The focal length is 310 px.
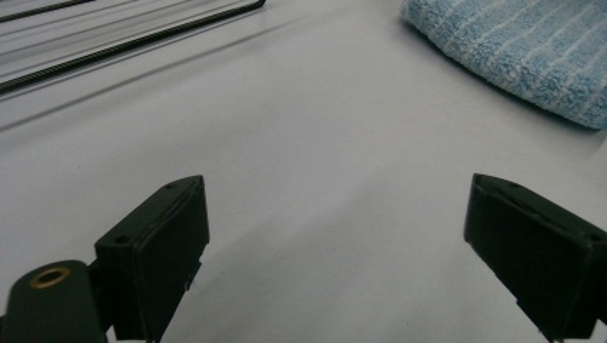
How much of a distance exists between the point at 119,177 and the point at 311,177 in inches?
3.46

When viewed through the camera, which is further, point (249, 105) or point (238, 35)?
point (238, 35)

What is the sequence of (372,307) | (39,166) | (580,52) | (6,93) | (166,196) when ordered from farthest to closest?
(580,52), (6,93), (39,166), (372,307), (166,196)

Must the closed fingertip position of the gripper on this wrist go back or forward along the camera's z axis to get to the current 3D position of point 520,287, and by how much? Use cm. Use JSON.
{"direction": "back", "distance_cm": 4.3}

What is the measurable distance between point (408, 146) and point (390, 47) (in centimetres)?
8.4

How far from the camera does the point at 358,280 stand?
125 millimetres

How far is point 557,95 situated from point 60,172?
0.257 m

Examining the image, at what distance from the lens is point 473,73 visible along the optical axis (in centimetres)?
20.3

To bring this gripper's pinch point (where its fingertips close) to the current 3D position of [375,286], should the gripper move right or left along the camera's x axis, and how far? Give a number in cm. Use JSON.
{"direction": "right", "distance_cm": 1.9}

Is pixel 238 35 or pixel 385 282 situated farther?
pixel 238 35

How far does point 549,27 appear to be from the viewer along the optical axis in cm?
20.1

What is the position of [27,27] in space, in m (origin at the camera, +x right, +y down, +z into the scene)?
(-0.169, -0.088, 0.190)

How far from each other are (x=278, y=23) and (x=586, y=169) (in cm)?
20.4

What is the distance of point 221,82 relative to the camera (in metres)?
0.179

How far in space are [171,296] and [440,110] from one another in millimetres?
169

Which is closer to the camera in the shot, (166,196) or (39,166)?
(166,196)

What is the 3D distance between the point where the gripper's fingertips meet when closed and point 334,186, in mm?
35

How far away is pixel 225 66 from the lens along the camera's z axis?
187 millimetres

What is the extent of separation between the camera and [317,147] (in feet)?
0.522

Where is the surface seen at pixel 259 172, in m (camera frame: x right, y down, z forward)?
(-0.021, 0.000, 0.149)

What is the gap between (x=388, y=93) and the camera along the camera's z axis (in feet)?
0.609

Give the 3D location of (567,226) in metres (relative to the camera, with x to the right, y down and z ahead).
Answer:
(0.052, 0.011, 0.061)

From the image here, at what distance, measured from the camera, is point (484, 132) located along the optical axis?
0.576 ft

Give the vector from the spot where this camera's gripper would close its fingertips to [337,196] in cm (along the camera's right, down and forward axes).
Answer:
(0.6, 0.4, 3.2)

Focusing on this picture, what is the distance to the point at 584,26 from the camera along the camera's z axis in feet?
0.679

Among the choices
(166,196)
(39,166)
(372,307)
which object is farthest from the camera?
(39,166)

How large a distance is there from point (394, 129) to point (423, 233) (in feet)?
0.199
